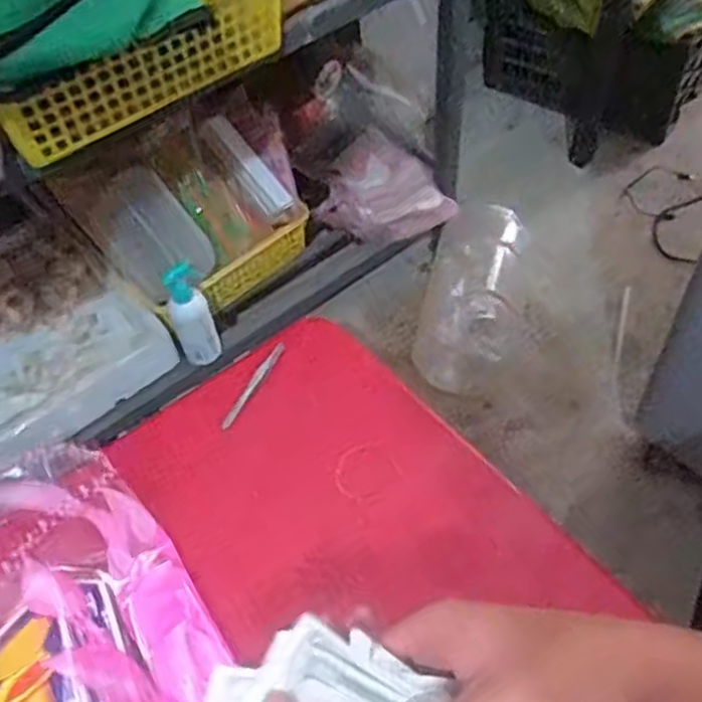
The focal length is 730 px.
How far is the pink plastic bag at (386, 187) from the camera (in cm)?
120.3
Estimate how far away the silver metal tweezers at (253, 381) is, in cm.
58.6
